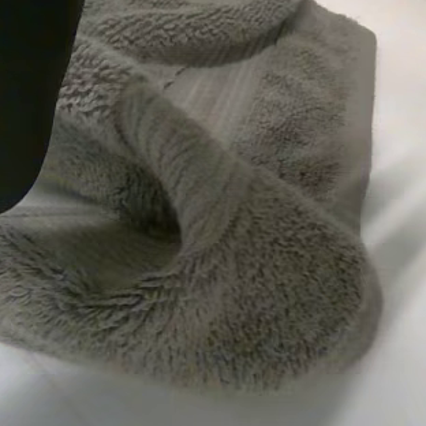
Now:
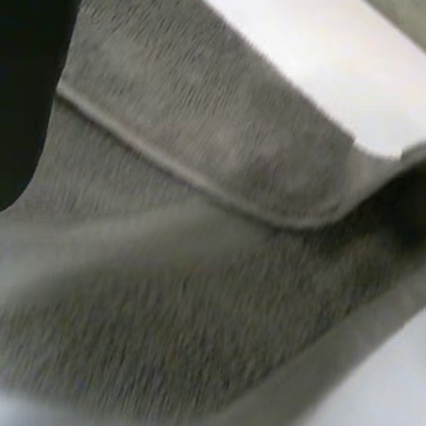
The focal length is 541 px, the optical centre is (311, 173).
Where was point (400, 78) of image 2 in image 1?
out of view
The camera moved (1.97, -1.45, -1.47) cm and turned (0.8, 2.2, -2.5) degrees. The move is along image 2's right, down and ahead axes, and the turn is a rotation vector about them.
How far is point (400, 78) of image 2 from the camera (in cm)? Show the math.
Same point in image 1: out of view, so can't triangulate
Depth ≈ 49.1 cm
